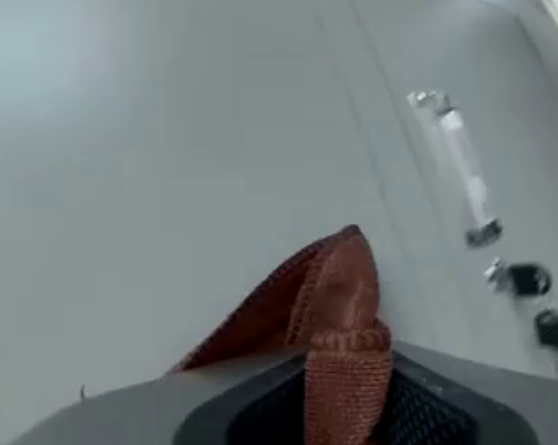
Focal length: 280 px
pixel (340, 342) distance to camera (m): 0.076
d(pixel (114, 100), pixel (281, 85)) (m): 0.078
pixel (387, 287) camera distance (m): 0.127
distance from camera to pixel (513, 280) (m): 0.129
pixel (93, 242) camera depth (m): 0.104
measured depth of pixel (281, 85) (m): 0.134
larger camera distance pixel (114, 100) or pixel (536, 210): pixel (536, 210)
